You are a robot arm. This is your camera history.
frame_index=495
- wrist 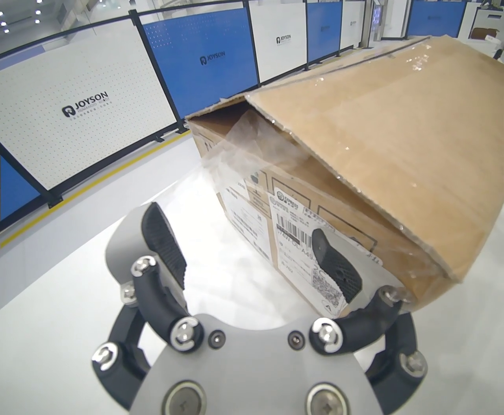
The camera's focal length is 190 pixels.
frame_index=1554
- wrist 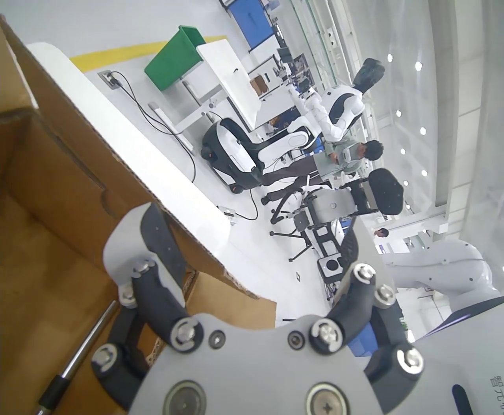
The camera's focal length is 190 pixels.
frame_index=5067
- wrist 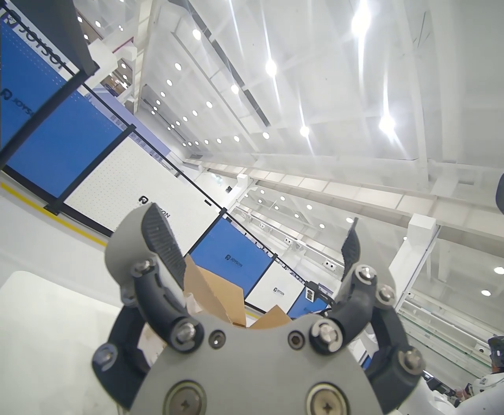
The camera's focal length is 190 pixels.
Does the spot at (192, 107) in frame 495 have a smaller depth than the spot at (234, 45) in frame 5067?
yes

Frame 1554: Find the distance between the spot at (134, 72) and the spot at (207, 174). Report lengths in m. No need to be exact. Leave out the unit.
1.0

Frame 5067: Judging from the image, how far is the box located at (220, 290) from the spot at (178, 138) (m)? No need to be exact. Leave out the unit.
15.7

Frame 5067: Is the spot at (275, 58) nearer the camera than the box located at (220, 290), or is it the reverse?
box located at (220, 290)

